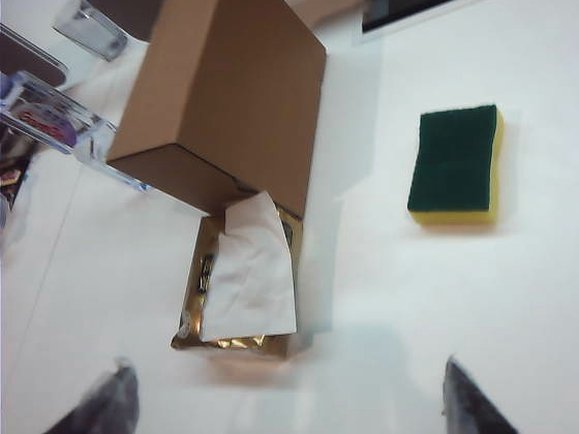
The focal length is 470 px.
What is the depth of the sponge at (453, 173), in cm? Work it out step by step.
True size ≈ 10.5 cm
Edge pixels: (450, 222), (459, 109)
Size in pixels = √((459 − 450)² + (222 − 109)²) = 113 px
Distance from the camera = focal length × true size ÷ size in pixels = 470 × 10.5 ÷ 113 = 43.7 cm
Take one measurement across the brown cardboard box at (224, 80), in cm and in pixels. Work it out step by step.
True size ≈ 18.9 cm
Edge pixels: (147, 52), (316, 113)
Size in pixels = √((316 − 147)² + (113 − 52)²) = 180 px
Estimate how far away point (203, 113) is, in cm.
39.9
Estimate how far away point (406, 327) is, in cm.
39.4
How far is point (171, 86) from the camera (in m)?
0.41
